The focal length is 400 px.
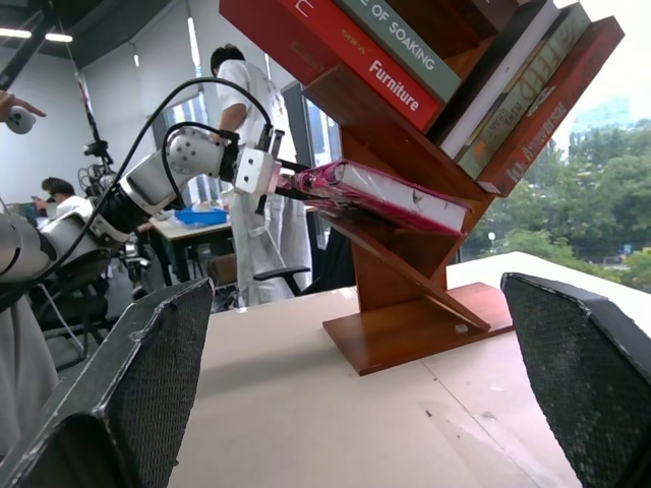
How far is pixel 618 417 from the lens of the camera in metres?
0.062

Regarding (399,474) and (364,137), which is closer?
(399,474)

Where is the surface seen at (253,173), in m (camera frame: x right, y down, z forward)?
(-0.072, -0.077, 0.435)

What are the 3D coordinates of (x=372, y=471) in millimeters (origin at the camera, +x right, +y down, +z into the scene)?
(46, 195, 338)

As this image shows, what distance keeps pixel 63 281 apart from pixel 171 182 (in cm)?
18.4

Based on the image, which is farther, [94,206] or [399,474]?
[94,206]

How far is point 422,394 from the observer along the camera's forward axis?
429 mm

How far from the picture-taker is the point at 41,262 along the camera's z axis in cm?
42.1

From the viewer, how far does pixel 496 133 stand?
0.462m

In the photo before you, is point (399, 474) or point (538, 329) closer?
point (538, 329)

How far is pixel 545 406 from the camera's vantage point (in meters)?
0.082

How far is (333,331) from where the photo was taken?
594mm

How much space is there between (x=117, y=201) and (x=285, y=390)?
0.301 m

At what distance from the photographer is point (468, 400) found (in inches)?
16.13

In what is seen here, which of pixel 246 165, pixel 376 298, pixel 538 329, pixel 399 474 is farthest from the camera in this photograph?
pixel 376 298

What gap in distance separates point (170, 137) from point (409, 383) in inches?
15.49

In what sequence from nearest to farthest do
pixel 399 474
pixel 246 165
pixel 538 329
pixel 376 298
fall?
pixel 538 329 → pixel 399 474 → pixel 246 165 → pixel 376 298

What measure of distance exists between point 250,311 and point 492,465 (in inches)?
19.92

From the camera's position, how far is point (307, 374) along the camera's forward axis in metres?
0.502

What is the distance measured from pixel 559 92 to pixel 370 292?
37.1 cm

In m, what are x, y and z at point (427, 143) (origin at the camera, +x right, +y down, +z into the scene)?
(0.120, -0.112, 0.442)

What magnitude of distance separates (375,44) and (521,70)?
0.184 meters

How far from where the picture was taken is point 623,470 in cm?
6.2
